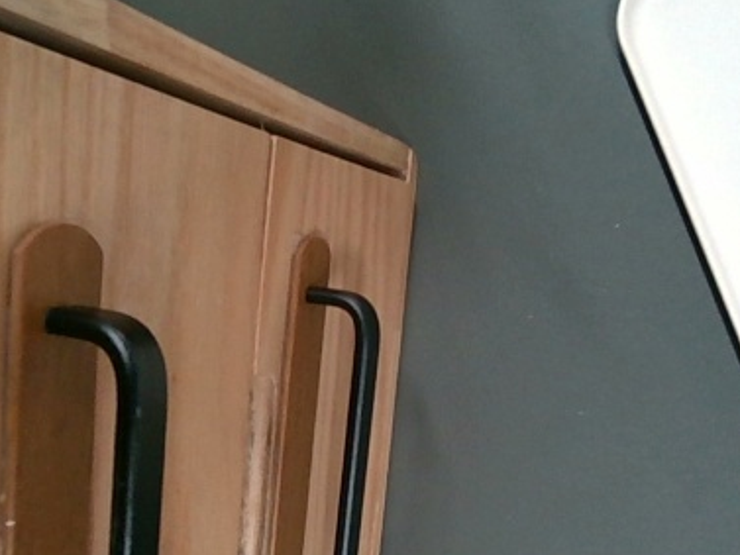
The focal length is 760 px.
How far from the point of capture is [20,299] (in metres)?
0.18

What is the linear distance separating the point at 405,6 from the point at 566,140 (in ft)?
0.41

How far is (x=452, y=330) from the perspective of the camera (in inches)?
17.38

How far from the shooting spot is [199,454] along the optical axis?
0.871ft

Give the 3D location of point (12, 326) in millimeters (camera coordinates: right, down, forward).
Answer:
(-88, 12, 182)

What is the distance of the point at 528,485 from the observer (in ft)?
1.39

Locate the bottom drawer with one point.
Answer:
(340, 381)

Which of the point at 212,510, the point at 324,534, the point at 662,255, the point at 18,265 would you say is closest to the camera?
the point at 18,265

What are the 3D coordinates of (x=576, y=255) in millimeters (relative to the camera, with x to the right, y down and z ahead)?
(110, -11, 414)

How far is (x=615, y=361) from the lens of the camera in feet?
1.33

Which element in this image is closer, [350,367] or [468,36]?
[350,367]

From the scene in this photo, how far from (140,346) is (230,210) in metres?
0.09

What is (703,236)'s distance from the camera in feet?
1.26

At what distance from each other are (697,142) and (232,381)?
262 mm

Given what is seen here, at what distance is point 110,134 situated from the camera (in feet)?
0.70

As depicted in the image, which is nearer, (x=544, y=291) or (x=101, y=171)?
(x=101, y=171)

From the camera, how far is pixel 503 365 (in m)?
0.43

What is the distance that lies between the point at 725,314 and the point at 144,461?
0.30 m
